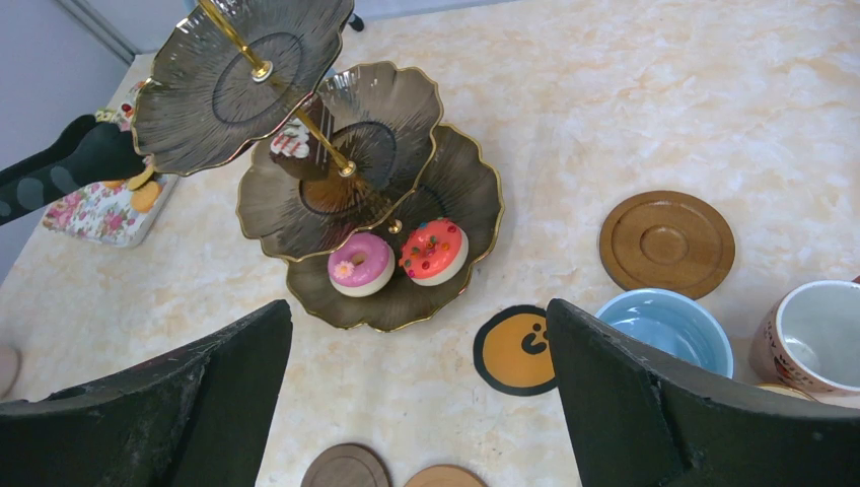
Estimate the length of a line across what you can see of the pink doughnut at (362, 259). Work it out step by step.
Actual span ≈ 6.7 cm
Edge pixels: (335, 288), (386, 245)
Span in pixels = √((386 - 335)² + (288 - 245)²) = 67 px
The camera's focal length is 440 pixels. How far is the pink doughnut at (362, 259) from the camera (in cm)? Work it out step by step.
Distance from the camera = focal length × actual span / span in pixels = 440 × 6.7 / 67 = 44.0 cm
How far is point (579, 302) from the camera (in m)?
0.401
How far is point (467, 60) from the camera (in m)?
0.576
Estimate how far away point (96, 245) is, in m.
0.632
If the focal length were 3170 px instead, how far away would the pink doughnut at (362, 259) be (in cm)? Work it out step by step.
Distance from the camera = focal length × actual span / span in pixels = 3170 × 6.7 / 67 = 317.0 cm
